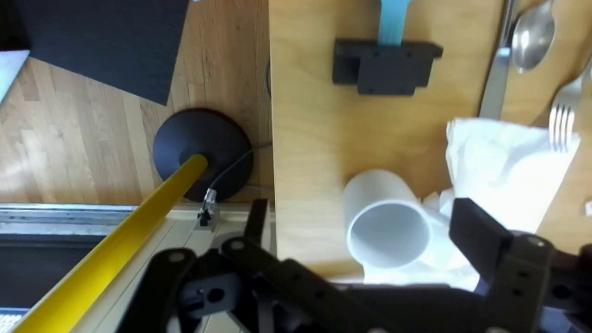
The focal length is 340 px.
[request] What's the distance from my viewpoint to the point at 168,58?
[reply] approximately 1.102 metres
[request] What's the distance from my viewpoint to the point at 290,188?
[reply] approximately 0.420 metres
[request] What's the distance from my viewpoint to the point at 225,137?
[reply] approximately 1.153 metres
[request] What's the distance from my viewpoint to the point at 533,292?
[reply] approximately 0.085 metres
[request] What's the distance from my viewpoint to the point at 21,185?
[reply] approximately 1.341 metres
[request] What's the distance from my viewpoint to the point at 11,196?
[reply] approximately 1.366 metres
[request] What's the depth to the point at 247,114?
[reply] approximately 1.166 metres
[request] How far from the point at 533,292 is the point at 168,58?
[reply] approximately 1.189 metres
